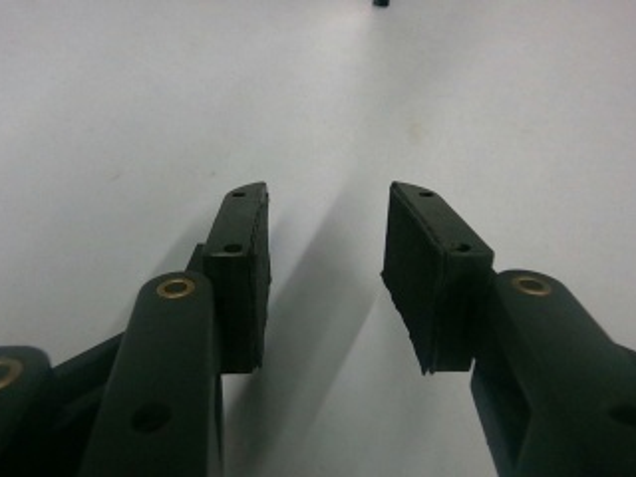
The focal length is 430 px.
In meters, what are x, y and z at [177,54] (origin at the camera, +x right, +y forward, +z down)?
(-0.043, 0.132, -0.057)

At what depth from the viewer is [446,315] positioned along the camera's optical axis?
0.260ft

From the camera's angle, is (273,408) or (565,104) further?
(565,104)

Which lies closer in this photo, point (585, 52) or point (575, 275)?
point (575, 275)

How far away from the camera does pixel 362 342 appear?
4.43 inches

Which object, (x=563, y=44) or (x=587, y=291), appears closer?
(x=587, y=291)

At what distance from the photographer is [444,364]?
8.4 centimetres

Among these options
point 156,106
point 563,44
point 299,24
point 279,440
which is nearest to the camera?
point 279,440

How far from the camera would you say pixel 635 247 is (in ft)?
0.475

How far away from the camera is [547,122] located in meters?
0.157

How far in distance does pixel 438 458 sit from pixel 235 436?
0.050 meters

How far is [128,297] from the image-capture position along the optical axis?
103 millimetres

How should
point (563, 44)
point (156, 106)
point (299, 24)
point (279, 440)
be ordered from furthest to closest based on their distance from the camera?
point (563, 44)
point (299, 24)
point (156, 106)
point (279, 440)

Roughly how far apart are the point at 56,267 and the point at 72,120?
0.042m

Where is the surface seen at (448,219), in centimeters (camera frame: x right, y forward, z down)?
(2.6, 8.6, -0.4)

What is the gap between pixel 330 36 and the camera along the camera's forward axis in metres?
0.148

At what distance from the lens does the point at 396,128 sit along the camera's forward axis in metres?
0.140

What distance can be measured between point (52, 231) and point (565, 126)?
0.554 ft

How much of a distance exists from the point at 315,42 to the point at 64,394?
0.128 m

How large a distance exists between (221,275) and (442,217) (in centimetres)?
4.5

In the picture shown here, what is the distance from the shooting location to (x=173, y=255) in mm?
109

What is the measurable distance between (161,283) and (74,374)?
0.061 feet

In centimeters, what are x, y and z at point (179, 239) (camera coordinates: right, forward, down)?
(-3.6, 11.1, 0.0)
